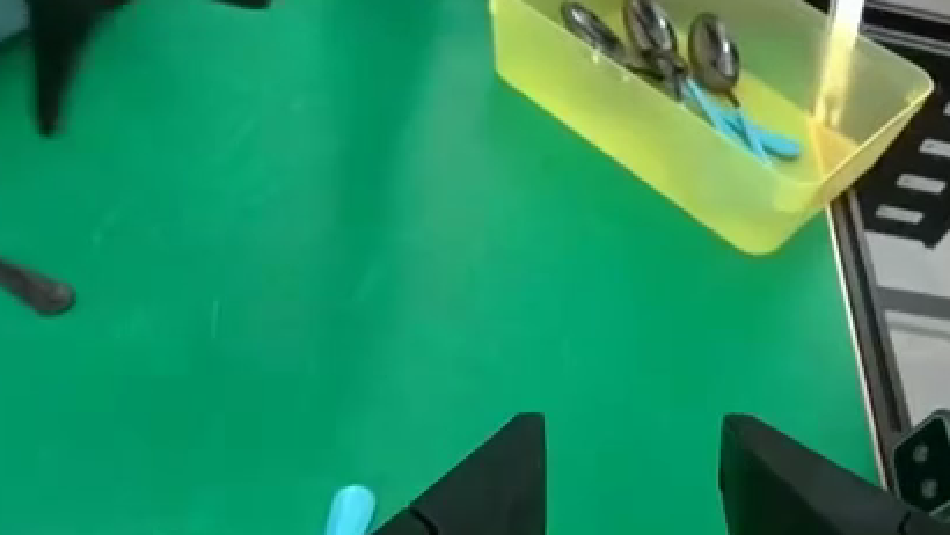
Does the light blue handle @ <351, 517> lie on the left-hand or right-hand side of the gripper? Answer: Left, that's it.
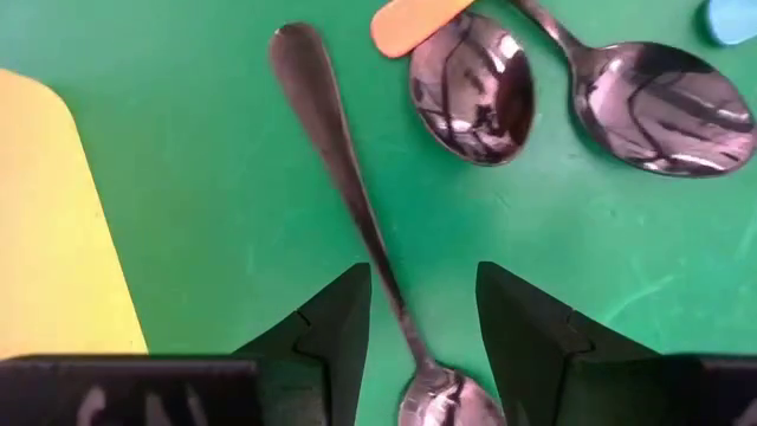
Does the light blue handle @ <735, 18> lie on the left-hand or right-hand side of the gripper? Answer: Right, that's it.
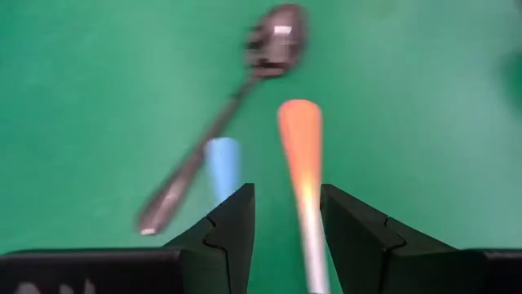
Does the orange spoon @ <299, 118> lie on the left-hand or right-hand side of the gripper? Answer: Right, that's it.
